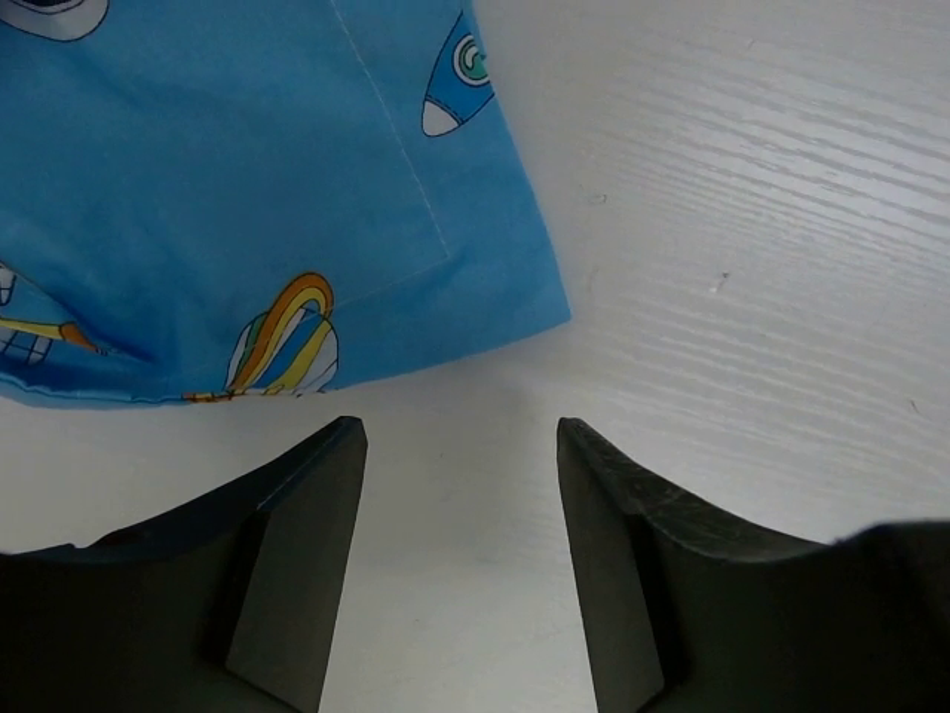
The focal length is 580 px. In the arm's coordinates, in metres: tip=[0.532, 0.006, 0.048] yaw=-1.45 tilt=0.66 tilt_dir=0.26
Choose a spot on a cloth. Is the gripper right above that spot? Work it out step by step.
Cloth: pixel (261, 196)
Where the gripper would land: (467, 401)
Offset right in the picture ≈ -0.055 m
Offset up in the picture ≈ 0.059 m
Picture right, in the arm's axes = (cos(yaw), sin(yaw)) = (cos(-1.45), sin(-1.45)) = (0.121, -0.993)
Picture up, in the arm's axes = (-sin(yaw), cos(yaw)) = (0.993, 0.121)
Move = offset right × picture right + offset up × picture up = -0.055 × (0.121, -0.993) + 0.059 × (0.993, 0.121) = (0.052, 0.062) m
Goal = tip + move = (0.532, 0.006) + (0.052, 0.062) = (0.584, 0.068) m
Length of the move = √(0.052² + 0.062²) = 0.081 m
Lined up (within 0.02 m)? 0.081 ≥ 0.02, so no
